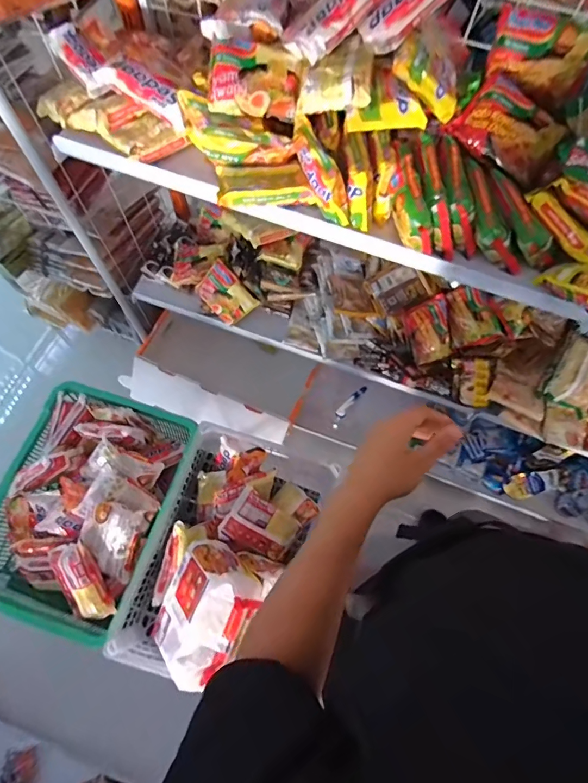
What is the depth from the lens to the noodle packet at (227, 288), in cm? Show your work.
Edge pixels: (207, 272), (246, 317)
Physical size across the view ≈ 13.8 cm
Size in pixels = √((246 − 207)² + (317 − 272)²) = 60 px
Focal length ≈ 420 px
Depth = focal length × physical size ÷ size in pixels = 420 × 13.8 ÷ 60 = 96.6 cm
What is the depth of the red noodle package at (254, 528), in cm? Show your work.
Edge pixels: (230, 509), (289, 550)
Physical size across the view ≈ 14.5 cm
Size in pixels = √((289 − 230)² + (550 − 509)²) = 72 px
Depth = focal length × physical size ÷ size in pixels = 420 × 14.5 ÷ 72 = 84.6 cm
